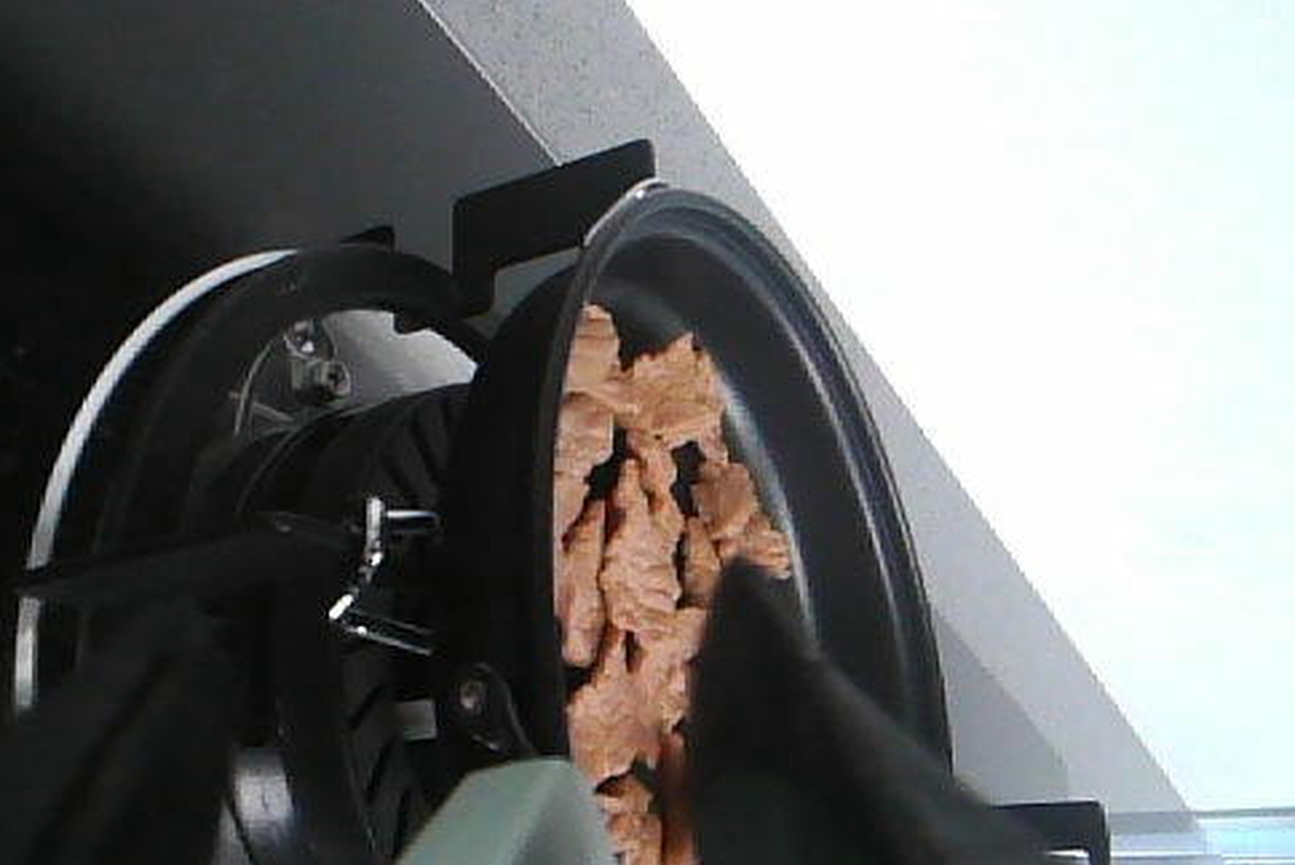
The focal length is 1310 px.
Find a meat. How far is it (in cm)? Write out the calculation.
Pixel: (581, 614)
Endpoints: (578, 665), (582, 515)
Size in pixels = √((582 − 578)² + (665 − 515)²) = 150 px
True size ≈ 2.4 cm
Depth = focal length × true size ÷ size in pixels = 1310 × 2.4 ÷ 150 = 21.0 cm
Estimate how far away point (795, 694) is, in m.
0.105
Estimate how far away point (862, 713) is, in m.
0.100
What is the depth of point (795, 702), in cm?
10.4
